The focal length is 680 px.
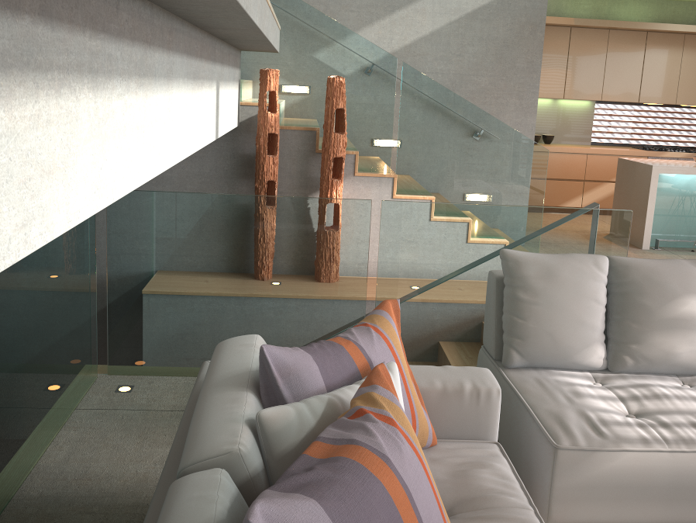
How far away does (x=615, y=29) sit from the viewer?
893 centimetres

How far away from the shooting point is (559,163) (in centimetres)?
909

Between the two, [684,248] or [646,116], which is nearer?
[684,248]

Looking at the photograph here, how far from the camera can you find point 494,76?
674cm

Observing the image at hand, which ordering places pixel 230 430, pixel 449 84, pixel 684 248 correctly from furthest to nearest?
pixel 684 248 > pixel 449 84 > pixel 230 430

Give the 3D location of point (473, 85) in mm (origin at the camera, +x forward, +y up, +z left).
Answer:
(6755, 1760, -1265)

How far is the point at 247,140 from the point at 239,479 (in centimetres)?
415

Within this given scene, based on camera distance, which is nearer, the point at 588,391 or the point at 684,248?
the point at 588,391

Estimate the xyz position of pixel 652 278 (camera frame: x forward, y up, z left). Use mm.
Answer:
(2976, -70, -1315)

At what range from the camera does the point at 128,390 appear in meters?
3.47

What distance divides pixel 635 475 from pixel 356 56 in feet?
12.8

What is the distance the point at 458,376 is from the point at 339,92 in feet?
10.7

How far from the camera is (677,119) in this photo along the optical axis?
981 centimetres

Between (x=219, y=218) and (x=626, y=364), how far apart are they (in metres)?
2.01

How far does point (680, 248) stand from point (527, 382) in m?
5.47

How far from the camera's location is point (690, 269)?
3013mm

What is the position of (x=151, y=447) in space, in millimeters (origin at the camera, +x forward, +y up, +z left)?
(2971, -781, 831)

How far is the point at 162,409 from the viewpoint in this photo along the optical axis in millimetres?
3300

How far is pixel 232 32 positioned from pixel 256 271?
1201 millimetres

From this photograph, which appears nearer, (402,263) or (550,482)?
(550,482)

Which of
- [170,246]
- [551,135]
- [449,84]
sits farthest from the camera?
[551,135]

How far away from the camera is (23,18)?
118 cm

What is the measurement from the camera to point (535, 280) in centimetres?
292
